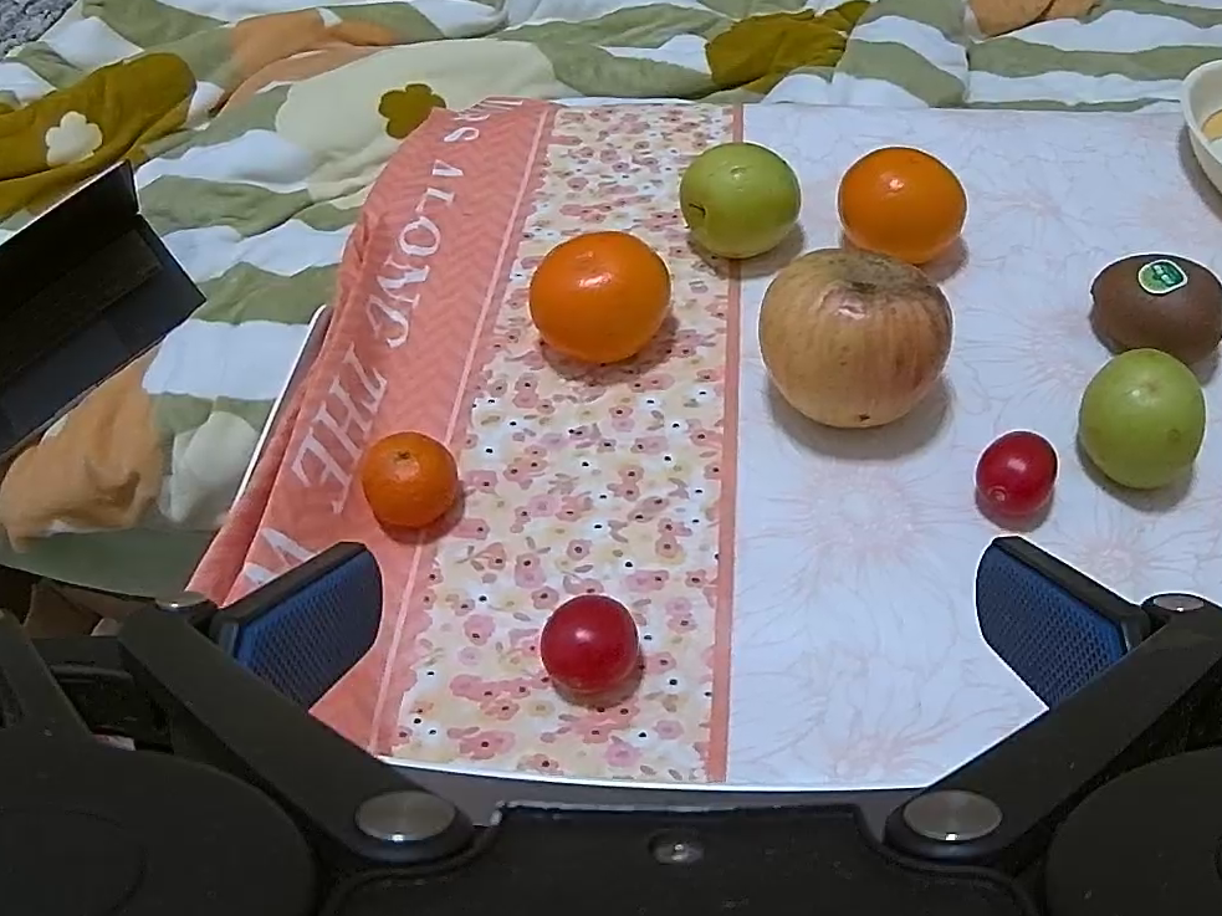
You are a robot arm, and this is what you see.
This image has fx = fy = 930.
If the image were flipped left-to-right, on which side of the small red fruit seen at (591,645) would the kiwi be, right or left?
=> left
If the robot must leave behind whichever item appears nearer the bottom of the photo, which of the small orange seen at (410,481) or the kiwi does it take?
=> the kiwi
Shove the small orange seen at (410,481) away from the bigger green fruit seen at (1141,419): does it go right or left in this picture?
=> left
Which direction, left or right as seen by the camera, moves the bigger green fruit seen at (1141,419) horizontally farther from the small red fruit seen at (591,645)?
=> right
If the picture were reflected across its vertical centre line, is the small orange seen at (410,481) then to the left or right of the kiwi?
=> right
